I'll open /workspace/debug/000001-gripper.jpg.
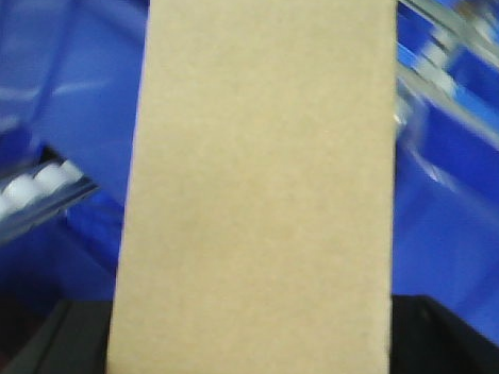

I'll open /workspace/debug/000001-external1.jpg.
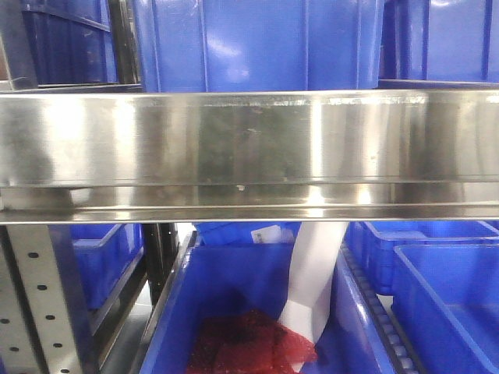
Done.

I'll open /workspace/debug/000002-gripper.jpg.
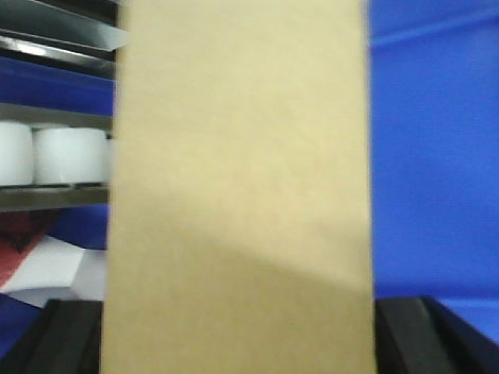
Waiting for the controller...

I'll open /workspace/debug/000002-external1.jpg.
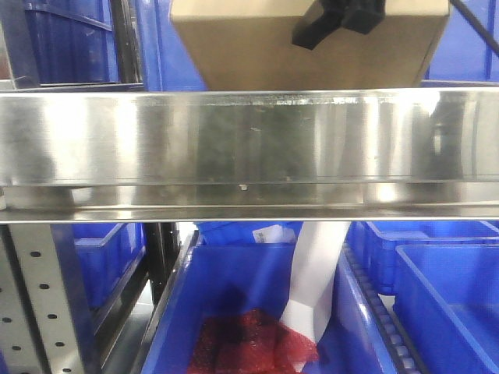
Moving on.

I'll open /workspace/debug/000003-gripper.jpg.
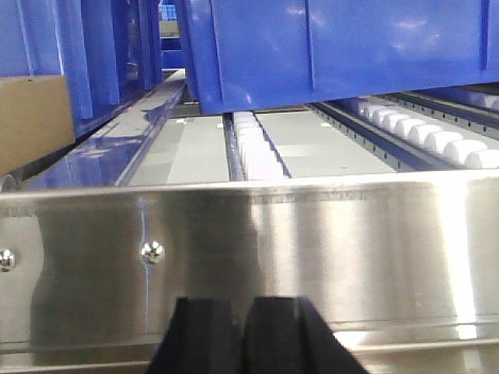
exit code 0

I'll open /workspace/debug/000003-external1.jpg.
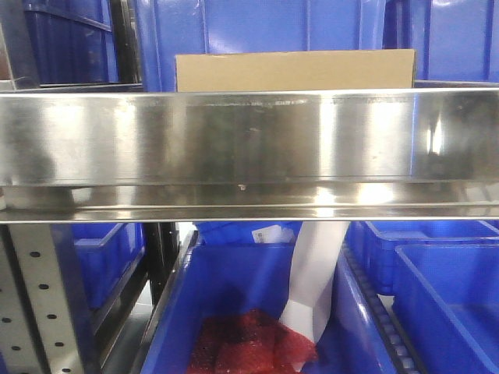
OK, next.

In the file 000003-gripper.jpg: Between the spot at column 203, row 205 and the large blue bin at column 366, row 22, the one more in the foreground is the spot at column 203, row 205.
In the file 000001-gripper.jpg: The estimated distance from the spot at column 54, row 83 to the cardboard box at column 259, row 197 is 17 in.
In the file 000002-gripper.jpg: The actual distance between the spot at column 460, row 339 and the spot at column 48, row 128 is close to 8 in.
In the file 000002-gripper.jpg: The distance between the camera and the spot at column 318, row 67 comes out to 4 in.
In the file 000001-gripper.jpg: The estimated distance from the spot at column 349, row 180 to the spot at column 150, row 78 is 2 in.
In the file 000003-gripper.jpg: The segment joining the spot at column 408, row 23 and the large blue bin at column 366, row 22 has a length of 2 in.
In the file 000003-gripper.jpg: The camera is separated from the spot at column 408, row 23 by 23 in.
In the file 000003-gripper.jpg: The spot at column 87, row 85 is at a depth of 18 in.
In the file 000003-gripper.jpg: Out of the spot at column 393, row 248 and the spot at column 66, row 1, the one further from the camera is the spot at column 66, row 1.
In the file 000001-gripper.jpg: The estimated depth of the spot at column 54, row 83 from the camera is 19 in.
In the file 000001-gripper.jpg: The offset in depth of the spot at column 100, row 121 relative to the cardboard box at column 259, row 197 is 15 in.
